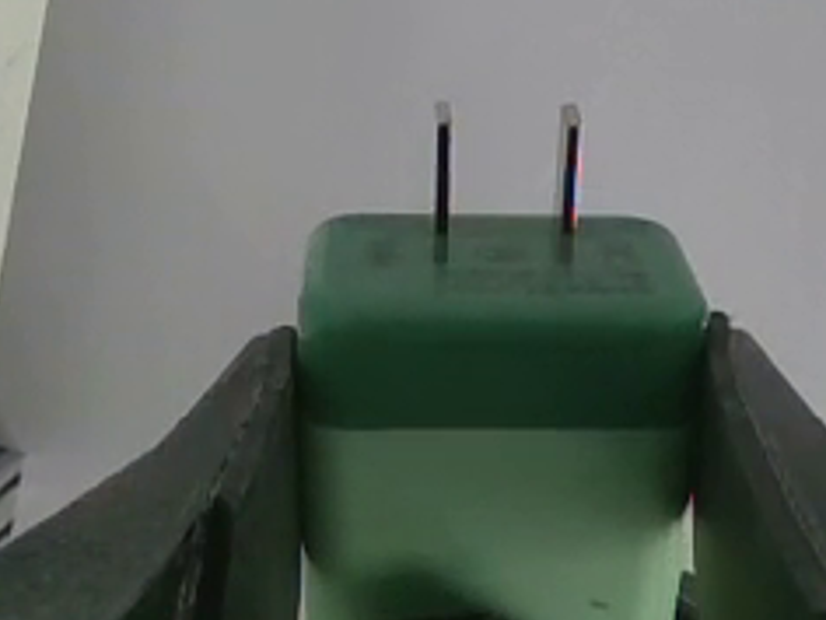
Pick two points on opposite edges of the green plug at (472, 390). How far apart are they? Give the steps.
True span ≈ 3.8 cm
Opposite edges: (302, 390), (694, 390)
Span in pixels = 694 − 302 = 392 px
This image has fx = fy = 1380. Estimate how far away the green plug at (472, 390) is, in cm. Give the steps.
Depth = focal length × true span ÷ span in pixels = 1380 × 3.8 ÷ 392 = 13.4 cm
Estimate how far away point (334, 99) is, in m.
0.73
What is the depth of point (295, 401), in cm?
13.3
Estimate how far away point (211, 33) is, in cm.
72.9
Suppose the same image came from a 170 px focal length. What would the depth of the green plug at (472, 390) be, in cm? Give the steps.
Depth = focal length × true span ÷ span in pixels = 170 × 3.8 ÷ 392 = 1.6 cm
